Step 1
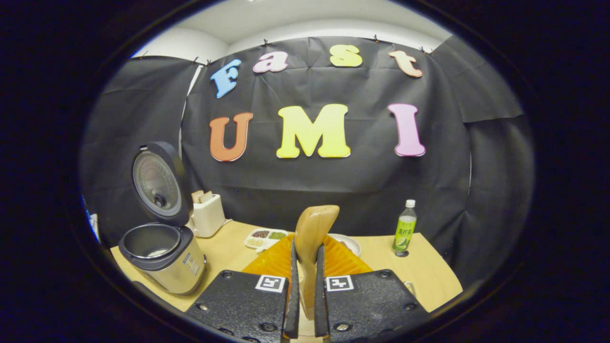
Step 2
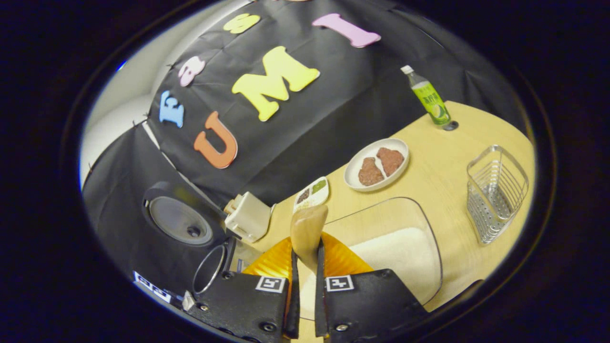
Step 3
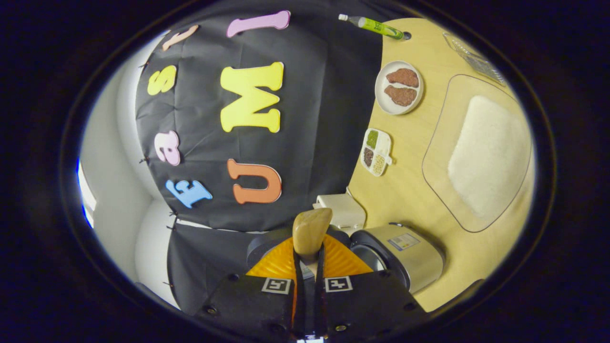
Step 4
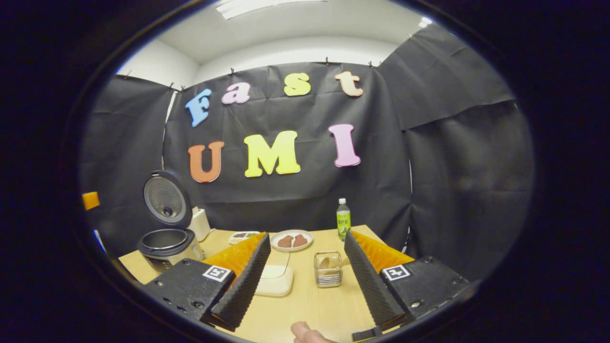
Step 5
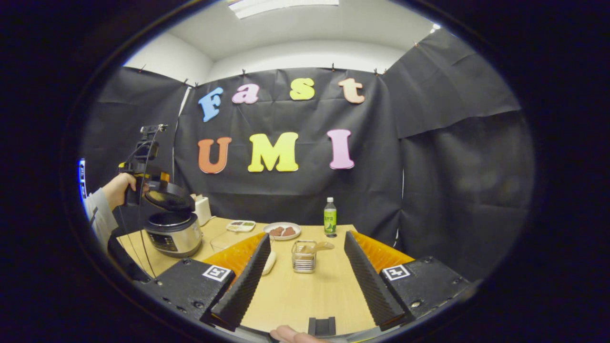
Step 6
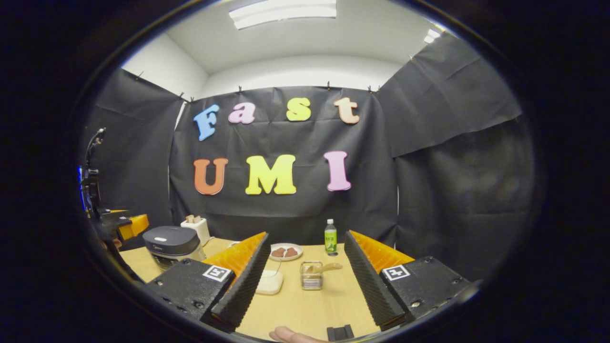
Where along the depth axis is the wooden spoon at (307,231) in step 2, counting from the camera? 4 in
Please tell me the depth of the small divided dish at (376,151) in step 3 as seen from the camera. 20 in
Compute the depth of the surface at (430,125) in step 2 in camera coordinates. 14 in
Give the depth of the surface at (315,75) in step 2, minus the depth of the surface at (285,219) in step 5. -20 in
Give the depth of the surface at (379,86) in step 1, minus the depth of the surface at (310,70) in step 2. 5 in
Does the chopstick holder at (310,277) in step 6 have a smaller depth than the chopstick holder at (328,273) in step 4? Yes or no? no
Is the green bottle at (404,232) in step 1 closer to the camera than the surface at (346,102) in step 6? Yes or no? yes
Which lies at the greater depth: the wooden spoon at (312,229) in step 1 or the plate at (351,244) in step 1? the plate
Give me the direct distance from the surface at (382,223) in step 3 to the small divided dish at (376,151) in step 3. 12 in
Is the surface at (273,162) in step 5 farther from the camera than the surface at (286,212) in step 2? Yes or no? yes
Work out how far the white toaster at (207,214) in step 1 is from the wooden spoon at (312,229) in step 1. 24 in
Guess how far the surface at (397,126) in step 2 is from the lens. 22 in
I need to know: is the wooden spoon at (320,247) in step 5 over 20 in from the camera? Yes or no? no
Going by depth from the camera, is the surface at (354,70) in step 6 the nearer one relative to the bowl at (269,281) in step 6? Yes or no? no
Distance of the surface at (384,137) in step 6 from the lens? 43 in
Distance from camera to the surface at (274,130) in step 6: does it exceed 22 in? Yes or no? yes
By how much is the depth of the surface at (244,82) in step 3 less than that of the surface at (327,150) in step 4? 17 in
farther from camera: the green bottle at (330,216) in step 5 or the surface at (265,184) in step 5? the surface at (265,184) in step 5
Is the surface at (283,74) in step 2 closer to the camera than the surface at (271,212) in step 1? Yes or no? yes
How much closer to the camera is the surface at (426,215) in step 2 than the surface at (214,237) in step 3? 24 in
